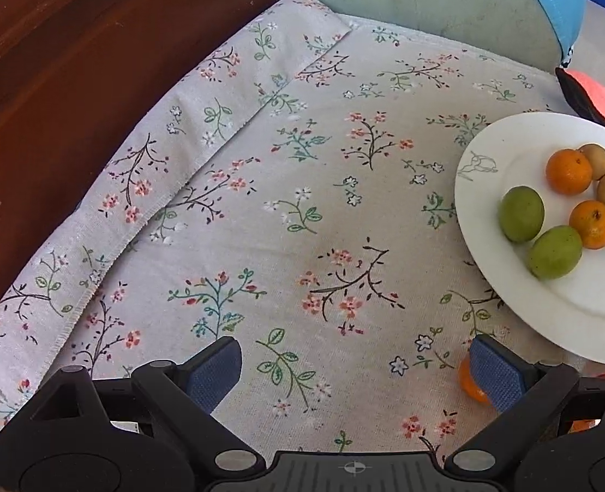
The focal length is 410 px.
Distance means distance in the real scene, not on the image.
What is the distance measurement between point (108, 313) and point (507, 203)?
250mm

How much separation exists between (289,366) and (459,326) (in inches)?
3.62

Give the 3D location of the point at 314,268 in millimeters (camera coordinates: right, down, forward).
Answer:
(7, 13, 229)

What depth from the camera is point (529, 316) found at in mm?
187

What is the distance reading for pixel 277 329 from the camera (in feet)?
0.694

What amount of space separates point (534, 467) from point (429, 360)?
0.151 meters

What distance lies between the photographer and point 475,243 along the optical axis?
0.705 ft

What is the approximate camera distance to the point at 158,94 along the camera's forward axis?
279mm

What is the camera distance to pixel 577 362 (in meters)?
0.181

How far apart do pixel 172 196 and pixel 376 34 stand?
0.841ft

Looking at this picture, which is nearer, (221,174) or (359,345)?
(359,345)

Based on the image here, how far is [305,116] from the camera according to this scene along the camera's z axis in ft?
1.003

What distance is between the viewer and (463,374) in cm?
18.2

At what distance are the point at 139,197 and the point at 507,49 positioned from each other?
0.363 metres

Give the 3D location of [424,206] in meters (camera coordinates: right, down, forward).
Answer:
(0.076, -0.025, 0.248)

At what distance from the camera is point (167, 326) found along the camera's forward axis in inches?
8.70

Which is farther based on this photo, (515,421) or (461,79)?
(461,79)

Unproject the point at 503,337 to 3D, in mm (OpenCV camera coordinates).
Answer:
(106, 50, 195)

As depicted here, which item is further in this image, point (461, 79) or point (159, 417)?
point (461, 79)

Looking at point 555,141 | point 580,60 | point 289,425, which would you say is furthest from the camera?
point 580,60

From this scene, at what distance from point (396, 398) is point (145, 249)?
17.7 cm

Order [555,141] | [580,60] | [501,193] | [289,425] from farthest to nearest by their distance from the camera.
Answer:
[580,60] → [555,141] → [501,193] → [289,425]

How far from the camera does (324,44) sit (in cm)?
35.6
